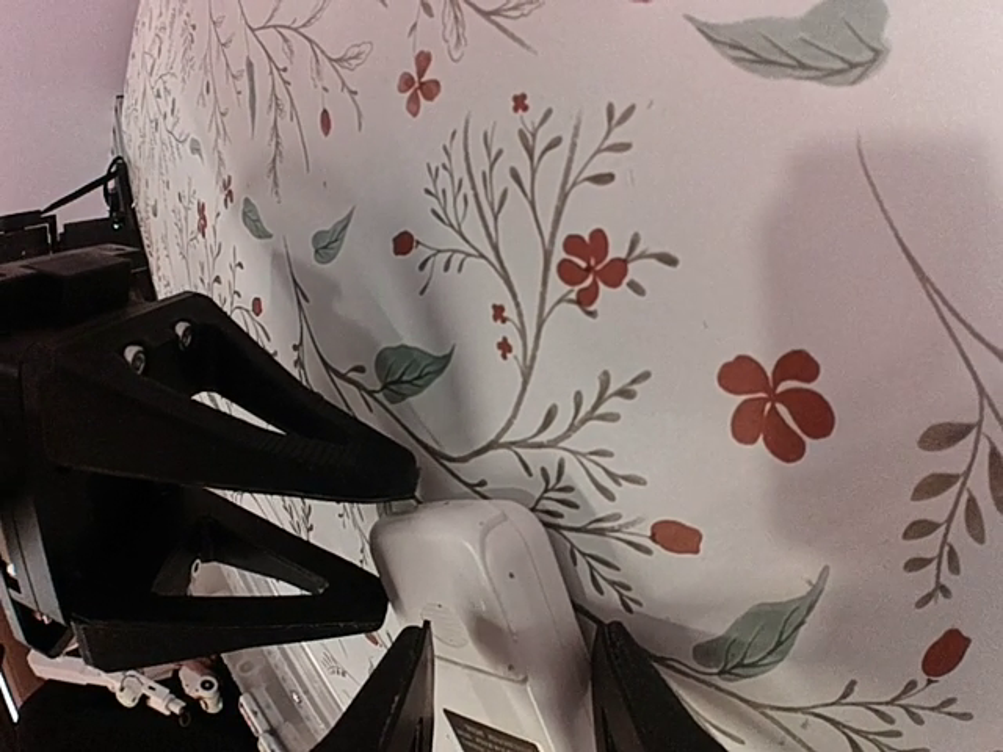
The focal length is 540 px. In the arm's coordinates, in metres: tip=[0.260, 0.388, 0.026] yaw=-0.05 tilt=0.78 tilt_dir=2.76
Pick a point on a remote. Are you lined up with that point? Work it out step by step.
Remote: at (486, 596)
Going straight down, the gripper lands at: (510, 648)
Error right in the picture ~ -0.005 m
Error up in the picture ~ 0.012 m
Picture right, in the arm's axes = (cos(yaw), sin(yaw)) = (cos(-0.05), sin(-0.05)) = (0.999, -0.050)
Picture up, in the arm's axes = (-sin(yaw), cos(yaw)) = (0.050, 0.999)
Move = error right * picture right + error up * picture up = -0.005 * (0.999, -0.050) + 0.012 * (0.050, 0.999) = (-0.004, 0.012) m
Target = tip + move = (0.260, 0.388) + (-0.004, 0.012) = (0.256, 0.400) m
Distance to move = sqrt((-0.004)**2 + 0.012**2) = 0.013 m
Lined up (within 0.02 m)? 0.013 < 0.02, so yes
